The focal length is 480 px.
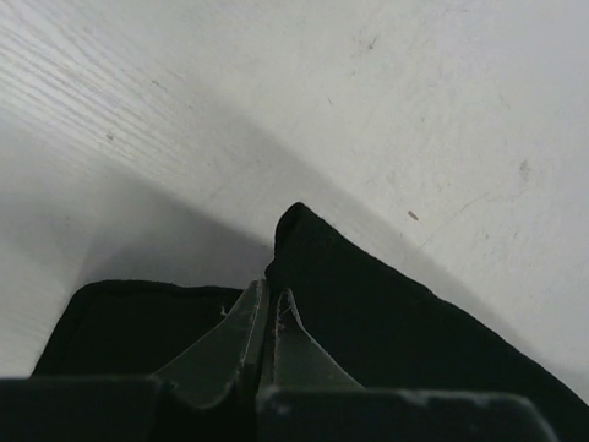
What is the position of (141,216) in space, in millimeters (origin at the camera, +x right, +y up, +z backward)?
(-82, 3, -257)

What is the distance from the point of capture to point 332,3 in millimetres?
292

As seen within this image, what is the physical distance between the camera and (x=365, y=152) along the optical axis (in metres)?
0.326

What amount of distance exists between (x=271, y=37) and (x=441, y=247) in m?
0.208

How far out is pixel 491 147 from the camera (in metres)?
0.389

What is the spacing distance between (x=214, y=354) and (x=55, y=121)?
18.5cm

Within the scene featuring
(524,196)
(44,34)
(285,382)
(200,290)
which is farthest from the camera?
(524,196)

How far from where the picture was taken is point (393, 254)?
1.170 ft

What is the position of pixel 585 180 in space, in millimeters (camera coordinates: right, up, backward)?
(282, 39, -469)

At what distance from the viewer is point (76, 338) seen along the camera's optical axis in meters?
0.246

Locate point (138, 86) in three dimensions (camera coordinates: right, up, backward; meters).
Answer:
(-0.079, 0.068, -0.244)

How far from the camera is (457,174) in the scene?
0.375m

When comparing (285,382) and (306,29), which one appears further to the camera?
(306,29)

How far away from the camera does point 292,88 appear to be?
288mm

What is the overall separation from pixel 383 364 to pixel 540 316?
0.229m

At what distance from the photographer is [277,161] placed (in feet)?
0.960

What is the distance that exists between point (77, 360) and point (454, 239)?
28.7cm

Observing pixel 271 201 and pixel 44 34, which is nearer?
pixel 44 34

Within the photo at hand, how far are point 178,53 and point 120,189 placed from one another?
7.6 centimetres

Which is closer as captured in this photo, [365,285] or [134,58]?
[134,58]

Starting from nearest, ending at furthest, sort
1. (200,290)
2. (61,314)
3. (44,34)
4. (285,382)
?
(285,382) → (44,34) → (61,314) → (200,290)

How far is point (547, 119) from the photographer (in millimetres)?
420

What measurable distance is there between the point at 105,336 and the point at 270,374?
20.1 cm
